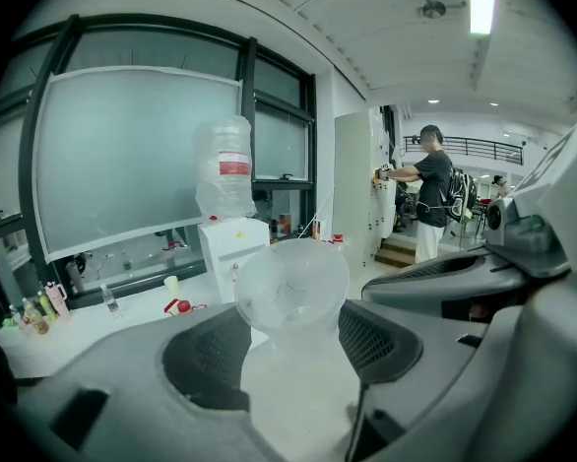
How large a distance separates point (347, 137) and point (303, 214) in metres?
1.09

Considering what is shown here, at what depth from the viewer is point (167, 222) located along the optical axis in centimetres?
90.7

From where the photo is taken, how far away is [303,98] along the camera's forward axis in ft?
5.02

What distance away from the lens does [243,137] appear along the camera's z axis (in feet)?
1.98

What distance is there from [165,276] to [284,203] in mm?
1626

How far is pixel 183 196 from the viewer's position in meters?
0.95

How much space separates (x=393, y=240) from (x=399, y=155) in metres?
1.80

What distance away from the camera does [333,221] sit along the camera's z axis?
173.0 centimetres

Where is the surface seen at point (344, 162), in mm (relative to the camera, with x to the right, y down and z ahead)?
(606, -760, 1479)

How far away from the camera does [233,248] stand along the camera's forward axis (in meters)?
0.64

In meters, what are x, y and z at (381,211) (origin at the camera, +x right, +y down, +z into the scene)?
(1.243, -0.264, 1.773)

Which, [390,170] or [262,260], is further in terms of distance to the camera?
[390,170]

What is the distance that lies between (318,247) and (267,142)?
4.968 ft

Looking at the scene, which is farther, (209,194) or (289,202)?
(289,202)

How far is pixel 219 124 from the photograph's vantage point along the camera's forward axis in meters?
0.52

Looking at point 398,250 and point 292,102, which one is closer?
point 292,102

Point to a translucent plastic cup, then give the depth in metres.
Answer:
[292,284], 0.110 metres

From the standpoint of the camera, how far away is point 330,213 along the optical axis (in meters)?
1.71
